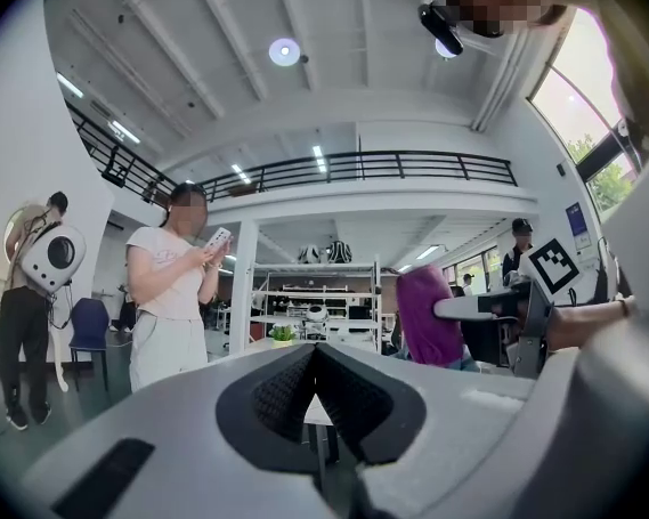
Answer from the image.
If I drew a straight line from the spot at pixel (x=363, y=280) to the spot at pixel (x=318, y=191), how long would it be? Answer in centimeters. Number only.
519.0
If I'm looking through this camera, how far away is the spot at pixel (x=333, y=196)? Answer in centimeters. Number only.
254.8
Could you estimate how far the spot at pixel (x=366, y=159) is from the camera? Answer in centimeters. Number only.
290.4
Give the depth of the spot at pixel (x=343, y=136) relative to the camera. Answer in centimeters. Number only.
482.7
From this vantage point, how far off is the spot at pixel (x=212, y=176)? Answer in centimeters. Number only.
611.8
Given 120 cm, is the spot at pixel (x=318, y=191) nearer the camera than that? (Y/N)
N.
